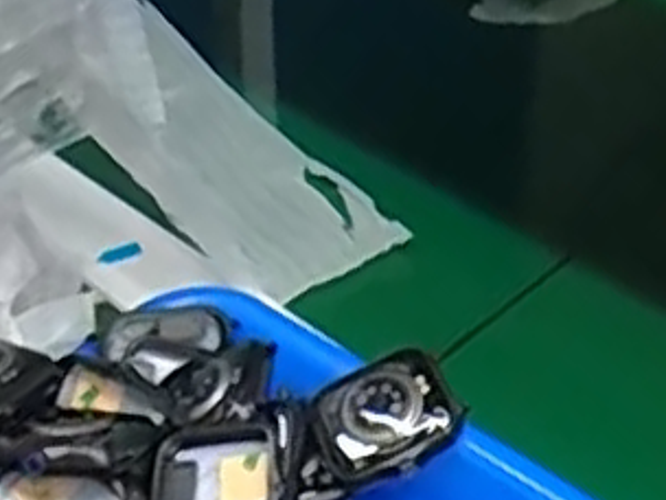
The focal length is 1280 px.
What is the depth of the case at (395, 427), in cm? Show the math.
Endpoints: (316, 455), (447, 385)
Real size ≈ 4.5 cm
Size in the image = √((447 - 316)² + (455 - 385)²) = 149 px
Depth = focal length × real size / size in the image = 1280 × 4.5 / 149 = 38.7 cm
